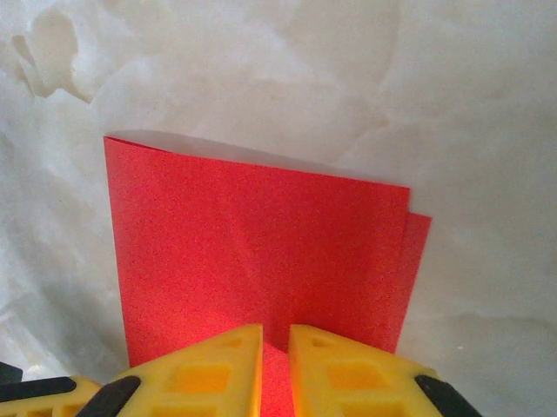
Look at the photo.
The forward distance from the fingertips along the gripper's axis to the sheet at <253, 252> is 0.8 cm.
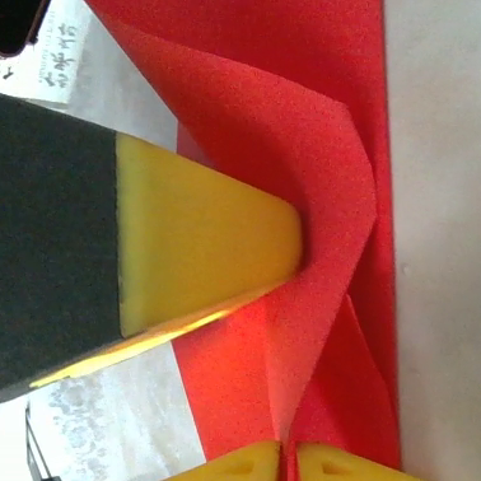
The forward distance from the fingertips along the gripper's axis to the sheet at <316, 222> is 2.6 cm.
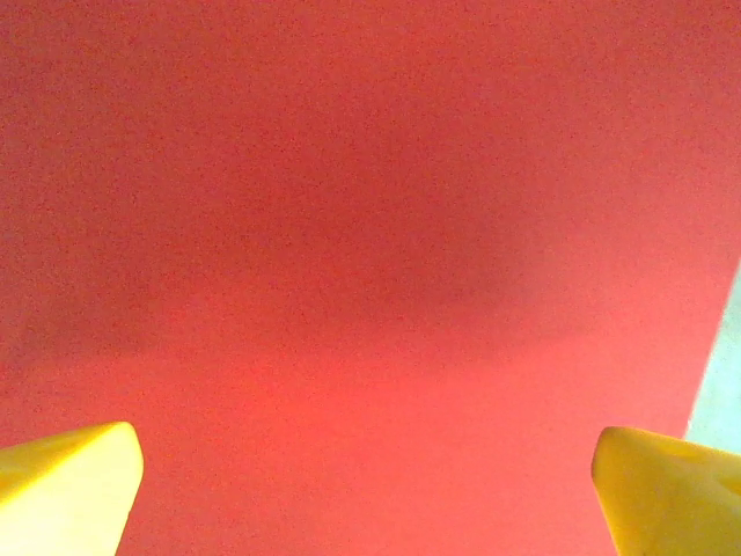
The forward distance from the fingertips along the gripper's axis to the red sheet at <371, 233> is 3.3 cm.
